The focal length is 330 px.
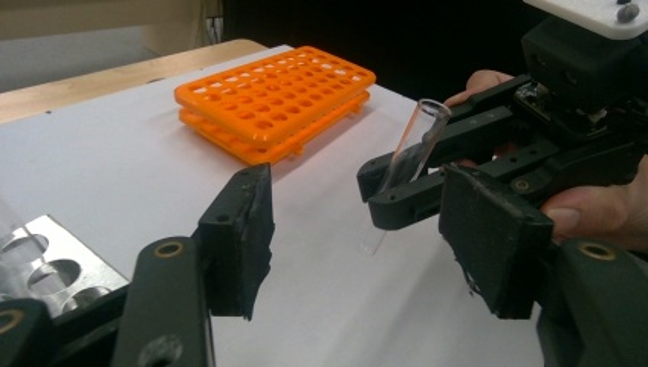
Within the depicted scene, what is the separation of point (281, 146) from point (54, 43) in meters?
2.29

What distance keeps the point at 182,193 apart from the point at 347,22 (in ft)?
3.47

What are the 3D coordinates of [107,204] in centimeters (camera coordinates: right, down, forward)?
(-17.7, 1.7, 27.0)

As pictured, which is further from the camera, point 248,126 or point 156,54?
point 156,54

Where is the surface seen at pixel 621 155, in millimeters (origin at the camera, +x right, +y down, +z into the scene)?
(130, -13, 144)

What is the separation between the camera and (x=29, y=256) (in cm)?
14.9

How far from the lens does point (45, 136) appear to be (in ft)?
1.03

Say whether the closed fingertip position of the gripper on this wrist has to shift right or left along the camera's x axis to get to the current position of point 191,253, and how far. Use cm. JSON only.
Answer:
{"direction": "left", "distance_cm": 3.8}

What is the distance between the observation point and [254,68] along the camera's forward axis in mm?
410

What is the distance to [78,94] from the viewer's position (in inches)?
16.25

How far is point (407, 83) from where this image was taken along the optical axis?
1.09 metres

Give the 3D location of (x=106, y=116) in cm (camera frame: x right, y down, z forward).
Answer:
(-23.4, -7.2, 35.5)

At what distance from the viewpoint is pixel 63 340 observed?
0.06 meters

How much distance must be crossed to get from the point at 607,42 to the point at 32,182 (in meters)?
0.39

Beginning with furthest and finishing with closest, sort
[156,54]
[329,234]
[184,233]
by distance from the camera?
[156,54]
[329,234]
[184,233]

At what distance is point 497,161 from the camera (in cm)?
15.9

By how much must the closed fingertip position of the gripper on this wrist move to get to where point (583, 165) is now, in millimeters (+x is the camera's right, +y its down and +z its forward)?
(103, -10, 32)

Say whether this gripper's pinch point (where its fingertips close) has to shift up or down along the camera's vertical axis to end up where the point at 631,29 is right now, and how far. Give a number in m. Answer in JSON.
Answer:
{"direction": "up", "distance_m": 0.059}

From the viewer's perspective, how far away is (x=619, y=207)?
15.0cm

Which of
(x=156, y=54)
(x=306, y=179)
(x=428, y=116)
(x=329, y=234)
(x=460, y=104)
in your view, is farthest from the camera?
(x=156, y=54)

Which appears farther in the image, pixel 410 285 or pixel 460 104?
pixel 410 285

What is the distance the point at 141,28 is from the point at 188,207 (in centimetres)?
222.2

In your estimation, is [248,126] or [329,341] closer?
[329,341]

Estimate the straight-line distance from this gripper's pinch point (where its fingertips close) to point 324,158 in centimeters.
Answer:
26.2

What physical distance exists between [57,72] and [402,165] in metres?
2.11

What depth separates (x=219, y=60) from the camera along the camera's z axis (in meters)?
0.56
